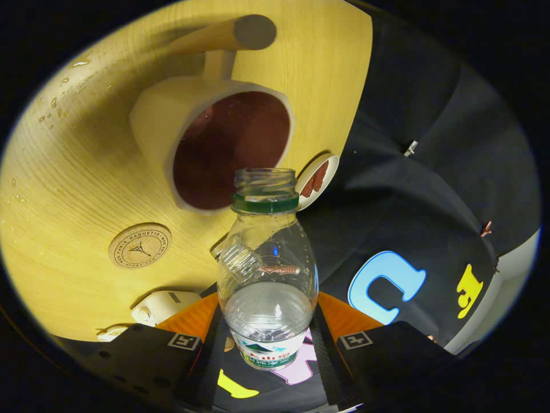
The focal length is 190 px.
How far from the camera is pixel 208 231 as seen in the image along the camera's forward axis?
33.6cm

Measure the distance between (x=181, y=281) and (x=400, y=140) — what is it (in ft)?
3.41

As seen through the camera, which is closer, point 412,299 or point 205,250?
point 205,250

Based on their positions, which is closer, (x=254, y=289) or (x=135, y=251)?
(x=254, y=289)

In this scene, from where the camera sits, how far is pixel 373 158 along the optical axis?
2.493 ft

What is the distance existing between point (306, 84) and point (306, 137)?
0.15 meters

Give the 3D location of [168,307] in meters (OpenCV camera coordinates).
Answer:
(-0.188, 0.201, 0.244)

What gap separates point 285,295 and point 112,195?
0.18m

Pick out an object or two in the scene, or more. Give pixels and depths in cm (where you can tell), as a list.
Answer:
- clear plastic bottle (267, 269)
- cream cup (211, 143)
- black booth cloth (414, 189): 69.8 cm
- wooden table (70, 172)
- small round white dish (318, 180): 53.9 cm
- wooden handle (227, 34)

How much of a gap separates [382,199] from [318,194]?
1.033 feet

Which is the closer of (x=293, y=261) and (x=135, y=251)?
(x=293, y=261)

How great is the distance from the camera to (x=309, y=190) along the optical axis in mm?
546

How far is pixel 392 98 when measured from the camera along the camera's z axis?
557 millimetres

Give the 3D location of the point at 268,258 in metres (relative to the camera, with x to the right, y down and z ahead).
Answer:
(-0.003, 0.029, 0.087)

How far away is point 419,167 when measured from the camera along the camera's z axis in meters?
0.68

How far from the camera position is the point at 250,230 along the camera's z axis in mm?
89

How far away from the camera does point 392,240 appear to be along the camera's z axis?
0.60 metres

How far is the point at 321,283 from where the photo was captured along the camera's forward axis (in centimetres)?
54.1
